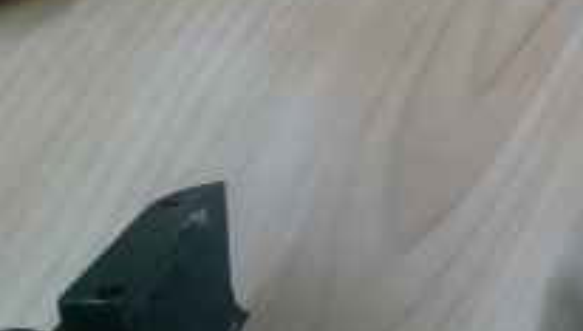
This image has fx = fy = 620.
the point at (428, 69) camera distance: 5.3 inches
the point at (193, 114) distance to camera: 5.4 inches
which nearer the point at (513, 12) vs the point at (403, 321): The point at (403, 321)
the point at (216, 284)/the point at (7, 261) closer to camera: The point at (216, 284)
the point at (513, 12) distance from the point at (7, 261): 4.7 inches
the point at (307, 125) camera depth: 5.2 inches
